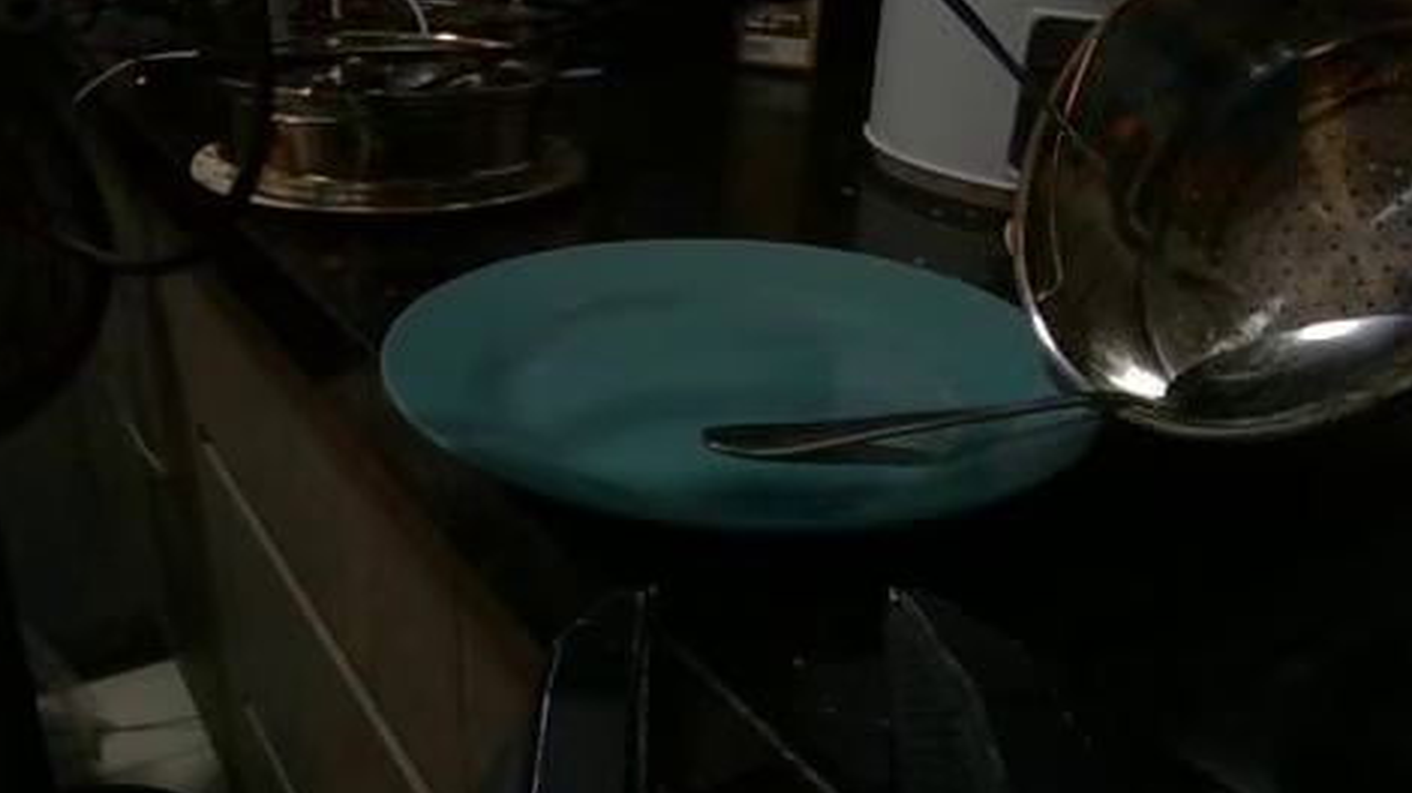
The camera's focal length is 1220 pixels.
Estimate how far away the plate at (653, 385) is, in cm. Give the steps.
Real size ≈ 19.9 cm
Opposite edges: (389, 385), (1052, 385)
Apparent size = 1052 − 389 = 663 px
Distance from the camera = focal length × real size ÷ apparent size = 1220 × 19.9 ÷ 663 = 36.6 cm
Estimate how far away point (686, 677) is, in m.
0.266
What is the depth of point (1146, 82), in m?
0.367
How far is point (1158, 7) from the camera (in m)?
0.359
